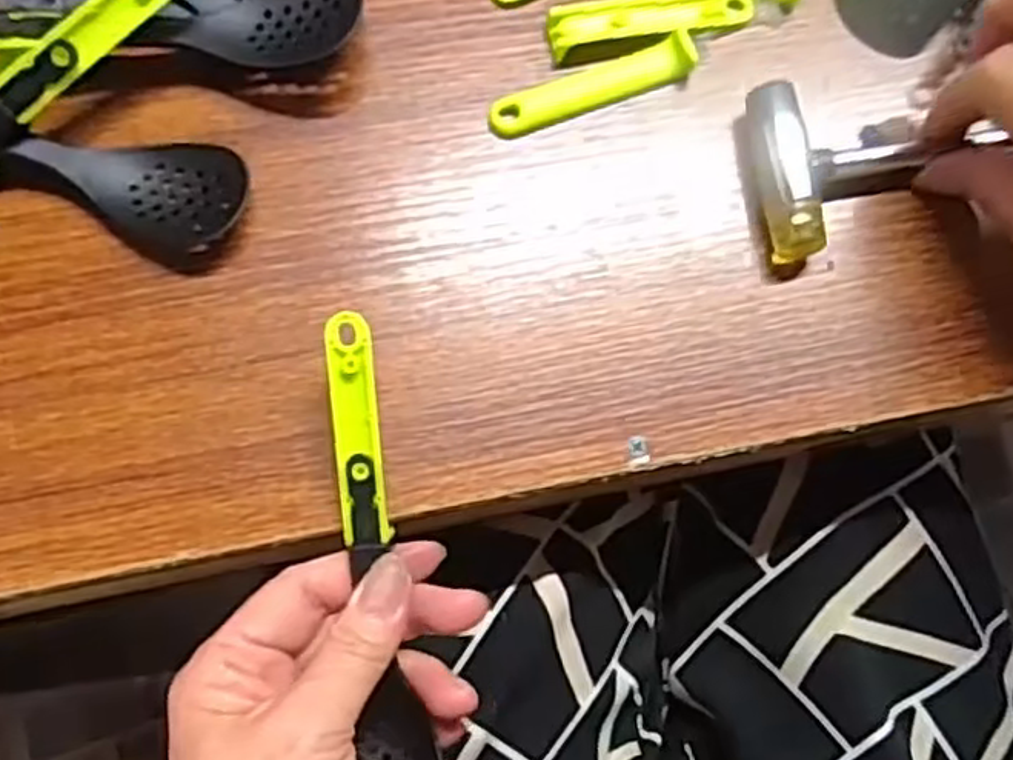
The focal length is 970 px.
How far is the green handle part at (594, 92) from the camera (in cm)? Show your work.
Edge pixels: (490, 129), (697, 48)
True span ~ 8.0 cm
Apparent span = sqrt((697 - 490)**2 + (129 - 48)**2) = 222 px
Depth = focal length * true span / apparent span = 970 * 8.0 / 222 = 35.0 cm
